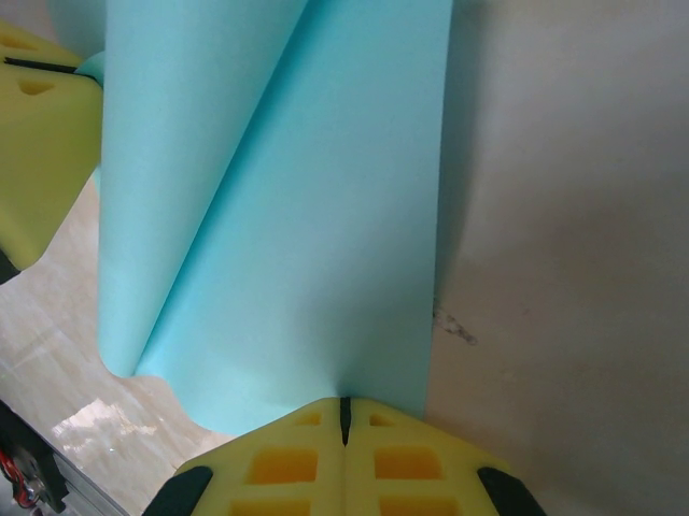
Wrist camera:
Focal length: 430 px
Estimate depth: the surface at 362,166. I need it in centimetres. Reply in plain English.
The camera is separated from the surface at 362,166 by 6.8 centimetres.
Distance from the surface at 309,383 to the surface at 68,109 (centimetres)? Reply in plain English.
The estimated distance from the surface at 309,383 to the surface at 68,109 is 7.5 centimetres.
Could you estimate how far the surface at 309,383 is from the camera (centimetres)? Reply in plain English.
In camera coordinates, the surface at 309,383 has a depth of 9.6 centimetres.
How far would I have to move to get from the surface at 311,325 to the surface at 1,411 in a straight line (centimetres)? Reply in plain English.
A string stretched from the surface at 311,325 to the surface at 1,411 would measure 33.4 centimetres.
